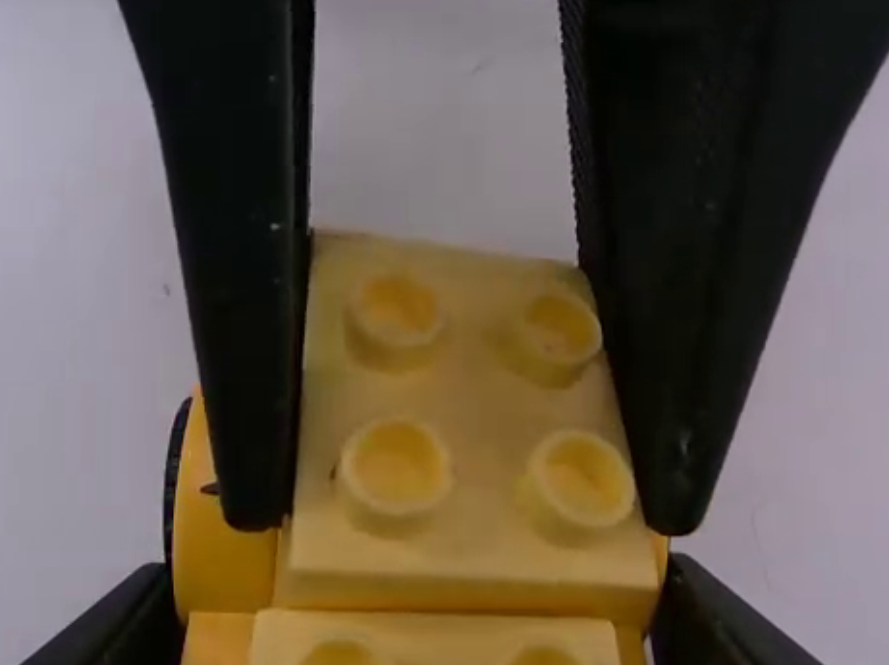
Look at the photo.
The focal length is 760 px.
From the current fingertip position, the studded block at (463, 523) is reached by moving 4 millimeters right, 30 millimeters up and 19 millimeters back.
